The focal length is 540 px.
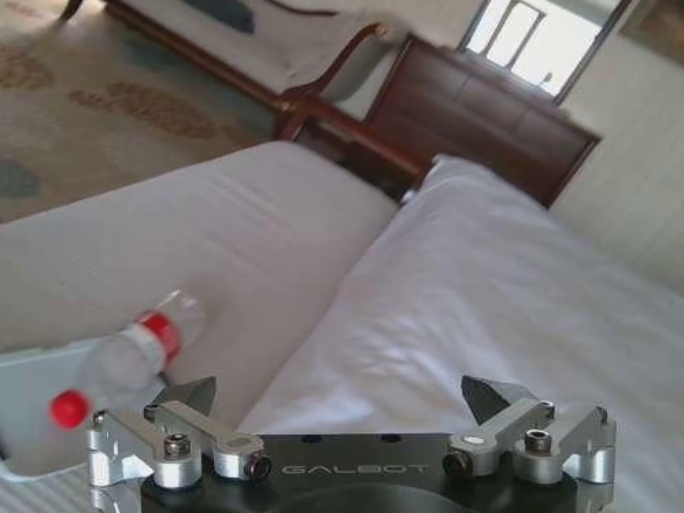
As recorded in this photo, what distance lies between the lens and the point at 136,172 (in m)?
1.982

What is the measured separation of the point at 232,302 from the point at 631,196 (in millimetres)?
3216

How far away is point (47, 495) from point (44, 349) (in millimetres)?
169

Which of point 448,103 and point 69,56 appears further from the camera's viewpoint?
point 448,103

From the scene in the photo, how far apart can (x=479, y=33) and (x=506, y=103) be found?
23.32 inches

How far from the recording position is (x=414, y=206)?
4.229 ft

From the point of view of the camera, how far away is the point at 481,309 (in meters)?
0.747

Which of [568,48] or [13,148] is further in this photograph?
[568,48]

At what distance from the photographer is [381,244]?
1.076 meters

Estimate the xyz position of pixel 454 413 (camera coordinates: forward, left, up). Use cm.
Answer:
(50.9, -10.4, -14.7)

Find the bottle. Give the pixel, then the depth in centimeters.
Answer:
[132, 357], 52.5 centimeters

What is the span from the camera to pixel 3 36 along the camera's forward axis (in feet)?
8.005

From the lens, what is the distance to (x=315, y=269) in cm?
100.7

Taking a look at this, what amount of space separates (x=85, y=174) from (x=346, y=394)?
5.292 ft

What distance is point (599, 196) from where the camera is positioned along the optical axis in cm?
339.3

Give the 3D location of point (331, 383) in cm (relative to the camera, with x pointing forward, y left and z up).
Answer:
(50.2, 1.0, -11.8)

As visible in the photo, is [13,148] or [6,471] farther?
[13,148]

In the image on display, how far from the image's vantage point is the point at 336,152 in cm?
352.4
